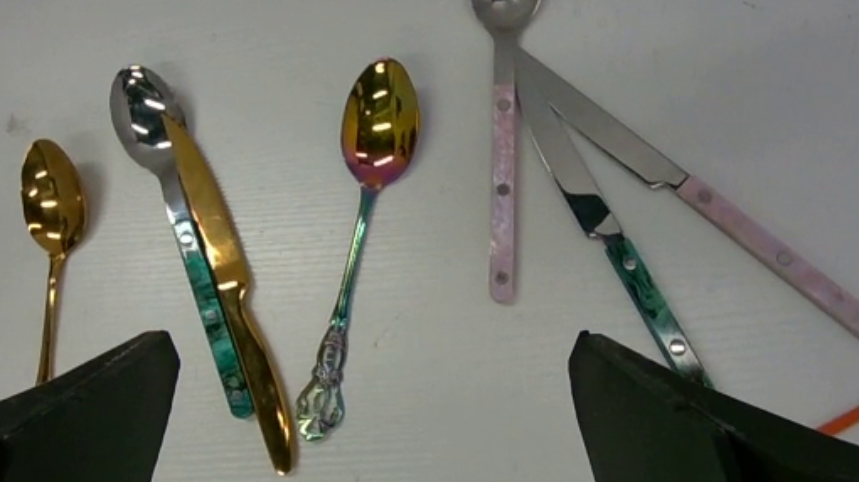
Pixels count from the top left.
Query: Is the pink knife at (745, 233) leftward or rightward of the gripper? Return JSON.
Result: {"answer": "right"}
Query: How far is the teal-handled spoon at (192, 267) from the end effector fingertips in mm? Return JSON.
Result: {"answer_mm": 239}
Query: Need the left-right offset of the gold knife at (236, 326) wrt the fingertips. Give it in mm. Return JSON. Count right as positive.
Result: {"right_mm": -72}
Query: left or right of the gripper, the teal knife at (640, 289)? Return JSON.
Result: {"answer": "right"}
Query: how far left-right is the gold spoon at (51, 211) relative to the hand
Give it in mm. Return JSON. Use signs: + is right.
Result: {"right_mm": -182}
Query: how much left or right till im lined up with the pink-handled spoon at (506, 174)
Give it in mm. Return JSON. Count right as positive.
Result: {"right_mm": 70}
